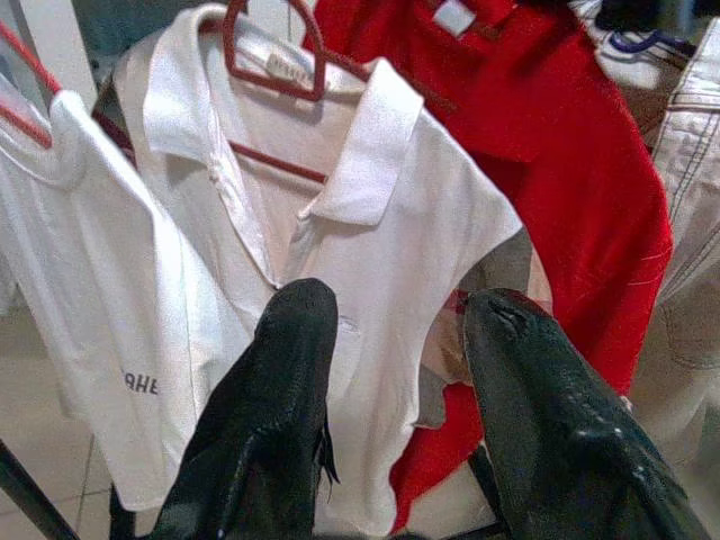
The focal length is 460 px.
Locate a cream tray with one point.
There isn't a cream tray in this view.
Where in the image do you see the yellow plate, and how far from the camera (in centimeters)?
I can't tell, because I don't see any yellow plate.
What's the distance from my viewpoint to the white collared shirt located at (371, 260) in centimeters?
approximately 31.6 cm
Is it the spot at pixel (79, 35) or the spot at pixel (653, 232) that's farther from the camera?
the spot at pixel (79, 35)
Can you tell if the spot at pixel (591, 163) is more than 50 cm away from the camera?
no
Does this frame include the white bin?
no
